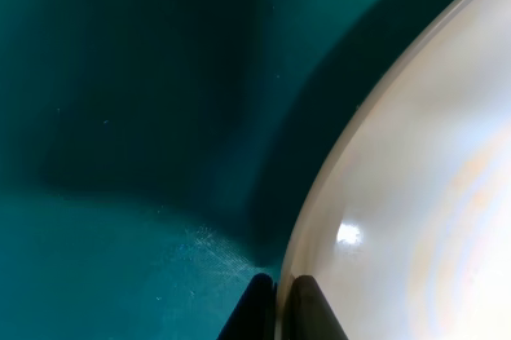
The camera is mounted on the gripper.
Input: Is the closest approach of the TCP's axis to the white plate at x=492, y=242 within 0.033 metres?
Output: no
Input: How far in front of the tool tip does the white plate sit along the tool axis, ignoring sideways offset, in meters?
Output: 0.013 metres
